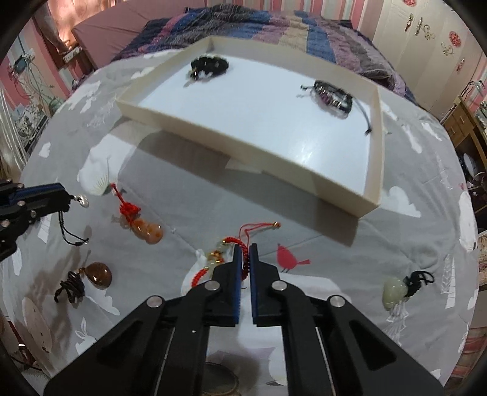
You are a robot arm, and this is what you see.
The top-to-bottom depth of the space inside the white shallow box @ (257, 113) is 3.2 cm.
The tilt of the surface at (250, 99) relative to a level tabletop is 0°.
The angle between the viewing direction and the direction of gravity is 23°.
